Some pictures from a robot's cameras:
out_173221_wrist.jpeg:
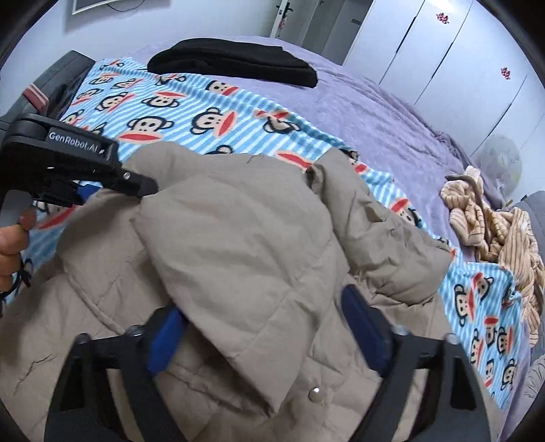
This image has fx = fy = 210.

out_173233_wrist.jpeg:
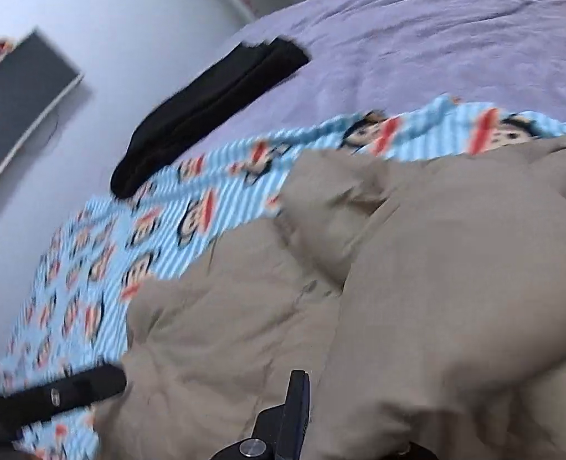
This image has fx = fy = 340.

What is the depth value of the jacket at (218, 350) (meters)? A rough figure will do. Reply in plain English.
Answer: Depth: 0.22 m.
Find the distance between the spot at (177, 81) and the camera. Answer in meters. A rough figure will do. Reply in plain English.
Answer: The spot at (177, 81) sits about 1.83 m away.
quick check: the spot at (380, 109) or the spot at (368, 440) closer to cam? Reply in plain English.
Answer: The spot at (368, 440) is nearer.
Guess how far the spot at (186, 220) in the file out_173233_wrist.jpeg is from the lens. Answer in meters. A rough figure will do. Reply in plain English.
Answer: Approximately 0.44 m.
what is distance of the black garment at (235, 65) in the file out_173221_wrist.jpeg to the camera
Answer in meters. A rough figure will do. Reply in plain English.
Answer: Approximately 0.40 m.
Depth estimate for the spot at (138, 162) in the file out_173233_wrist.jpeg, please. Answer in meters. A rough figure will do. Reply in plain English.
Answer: Estimated at 0.63 m.
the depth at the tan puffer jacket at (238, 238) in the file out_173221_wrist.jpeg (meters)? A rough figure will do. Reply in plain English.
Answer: Somewhere near 0.11 m.
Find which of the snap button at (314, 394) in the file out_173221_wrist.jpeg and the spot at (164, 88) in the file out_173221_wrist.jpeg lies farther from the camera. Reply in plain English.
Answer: Looks like the spot at (164, 88) in the file out_173221_wrist.jpeg.
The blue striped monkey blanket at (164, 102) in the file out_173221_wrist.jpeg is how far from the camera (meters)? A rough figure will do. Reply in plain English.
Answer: It's about 0.29 m away.
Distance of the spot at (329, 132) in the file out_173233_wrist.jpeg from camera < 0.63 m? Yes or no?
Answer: Yes.
